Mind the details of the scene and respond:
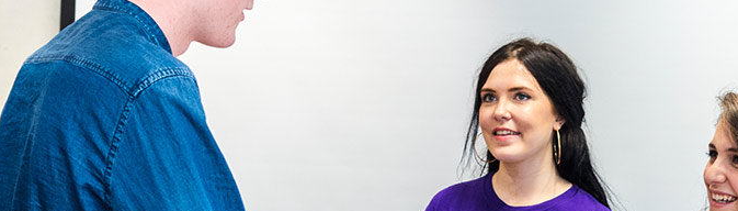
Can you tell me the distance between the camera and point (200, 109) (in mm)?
1264

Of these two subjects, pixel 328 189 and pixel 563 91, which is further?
pixel 328 189

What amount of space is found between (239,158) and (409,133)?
60 cm

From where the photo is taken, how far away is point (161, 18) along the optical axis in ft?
4.48

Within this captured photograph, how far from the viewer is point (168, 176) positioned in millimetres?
1201

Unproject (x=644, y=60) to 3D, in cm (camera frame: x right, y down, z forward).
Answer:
(88, -14, 294)

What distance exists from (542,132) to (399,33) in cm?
118

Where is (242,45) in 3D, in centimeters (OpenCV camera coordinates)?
(-43, -20, 324)

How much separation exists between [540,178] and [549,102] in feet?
0.56

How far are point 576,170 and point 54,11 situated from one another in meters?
2.12

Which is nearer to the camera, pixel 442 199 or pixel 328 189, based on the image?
pixel 442 199

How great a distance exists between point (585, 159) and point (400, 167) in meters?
1.13

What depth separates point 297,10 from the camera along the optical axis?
3202 millimetres

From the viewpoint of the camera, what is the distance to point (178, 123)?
4.03ft

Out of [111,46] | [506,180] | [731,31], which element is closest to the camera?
[111,46]

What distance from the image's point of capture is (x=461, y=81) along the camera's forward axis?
309cm

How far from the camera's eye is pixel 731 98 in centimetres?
172

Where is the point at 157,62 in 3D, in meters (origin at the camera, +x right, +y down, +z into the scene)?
(-0.28, -0.06, 1.26)

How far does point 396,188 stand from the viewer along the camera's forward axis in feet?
10.3

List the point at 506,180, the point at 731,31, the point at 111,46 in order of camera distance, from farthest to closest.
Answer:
the point at 731,31 → the point at 506,180 → the point at 111,46

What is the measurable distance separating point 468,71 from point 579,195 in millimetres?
1110

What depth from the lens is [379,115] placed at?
314 centimetres

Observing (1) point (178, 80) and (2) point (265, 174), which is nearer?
(1) point (178, 80)
